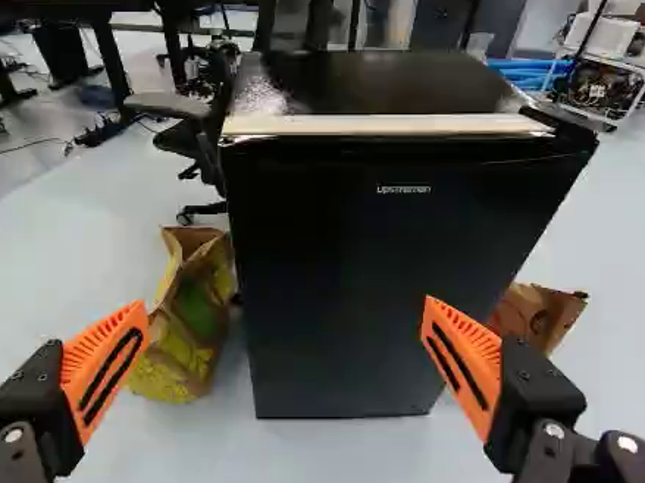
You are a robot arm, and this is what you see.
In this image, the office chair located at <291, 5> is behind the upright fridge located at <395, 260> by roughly 0.261 metres.
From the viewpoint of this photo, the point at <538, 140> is 0.449 metres away.
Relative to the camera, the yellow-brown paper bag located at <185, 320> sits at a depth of 0.913 metres.
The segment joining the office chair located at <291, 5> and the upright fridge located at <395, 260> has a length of 0.670 metres.
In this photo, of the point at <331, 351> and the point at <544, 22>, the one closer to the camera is the point at <331, 351>.
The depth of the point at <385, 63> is 0.643 metres.
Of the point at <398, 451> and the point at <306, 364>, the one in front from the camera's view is the point at <306, 364>.
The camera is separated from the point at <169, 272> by 0.929 metres.
